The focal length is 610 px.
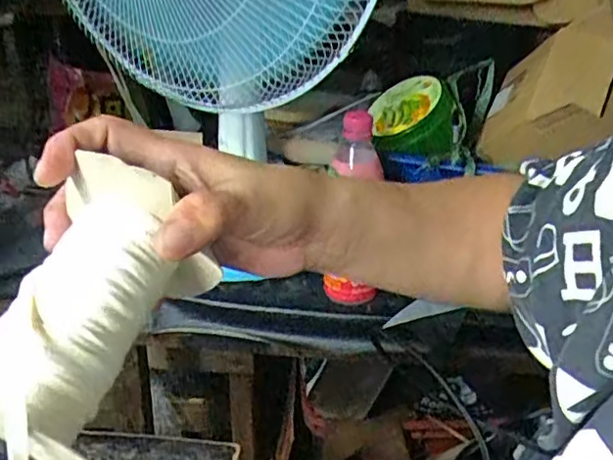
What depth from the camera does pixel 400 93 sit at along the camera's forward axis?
0.710 m

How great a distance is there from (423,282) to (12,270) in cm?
84.1

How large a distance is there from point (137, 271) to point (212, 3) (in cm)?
31.4

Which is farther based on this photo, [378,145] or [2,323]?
[378,145]

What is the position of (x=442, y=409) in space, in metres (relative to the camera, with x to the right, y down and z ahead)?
(0.225, 0.298, 1.020)

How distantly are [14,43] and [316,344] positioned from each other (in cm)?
193.5

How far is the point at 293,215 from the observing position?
29.0 cm

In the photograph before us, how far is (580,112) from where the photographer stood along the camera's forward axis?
0.621 m

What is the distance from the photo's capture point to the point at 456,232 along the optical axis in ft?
1.223

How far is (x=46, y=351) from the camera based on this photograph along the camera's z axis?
21.9cm

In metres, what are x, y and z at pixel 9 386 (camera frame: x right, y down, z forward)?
(-0.101, 0.053, 0.209)

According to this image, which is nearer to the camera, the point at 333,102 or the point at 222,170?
the point at 222,170

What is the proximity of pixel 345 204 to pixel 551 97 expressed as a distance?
1.320ft

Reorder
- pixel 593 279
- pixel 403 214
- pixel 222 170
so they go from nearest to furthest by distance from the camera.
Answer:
1. pixel 222 170
2. pixel 593 279
3. pixel 403 214

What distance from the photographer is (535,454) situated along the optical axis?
15.38 inches

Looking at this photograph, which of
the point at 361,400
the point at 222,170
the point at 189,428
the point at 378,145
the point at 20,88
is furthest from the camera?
the point at 20,88

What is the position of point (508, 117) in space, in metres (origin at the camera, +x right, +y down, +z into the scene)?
(0.220, -0.122, 0.669)

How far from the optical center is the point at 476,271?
389mm

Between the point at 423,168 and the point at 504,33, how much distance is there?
0.211 meters

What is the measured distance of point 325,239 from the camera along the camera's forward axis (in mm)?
317

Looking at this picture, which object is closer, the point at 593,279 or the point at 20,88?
the point at 593,279

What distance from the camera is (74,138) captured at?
0.905 feet

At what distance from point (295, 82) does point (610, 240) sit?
0.421 m
